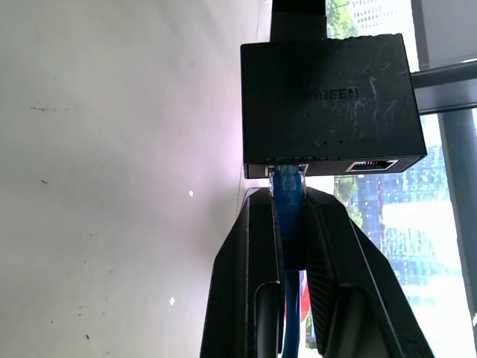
Q: the small black box how wide
A: 5.1 cm
